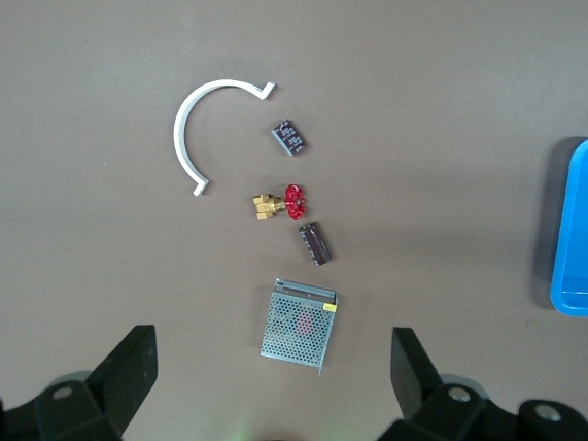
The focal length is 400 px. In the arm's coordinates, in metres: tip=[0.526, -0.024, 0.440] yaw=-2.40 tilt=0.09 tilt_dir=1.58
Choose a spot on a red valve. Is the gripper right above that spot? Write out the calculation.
Red valve: at (294, 194)
Where the gripper would land: (309, 193)
Error right in the picture ≈ -0.020 m
Error up in the picture ≈ 0.006 m
Picture right, in the arm's axes = (cos(yaw), sin(yaw)) = (cos(-2.40), sin(-2.40)) = (-0.737, -0.675)
Picture up, in the arm's axes = (-sin(yaw), cos(yaw)) = (0.675, -0.737)
Move = error right × picture right + error up × picture up = -0.020 × (-0.737, -0.675) + 0.006 × (0.675, -0.737) = (0.019, 0.009) m
Goal = tip + move = (0.526, -0.024) + (0.019, 0.009) = (0.545, -0.015) m
Length of the move = √(0.019² + 0.009²) = 0.021 m
Lined up (within 0.02 m)? 0.021 ≥ 0.02, so no
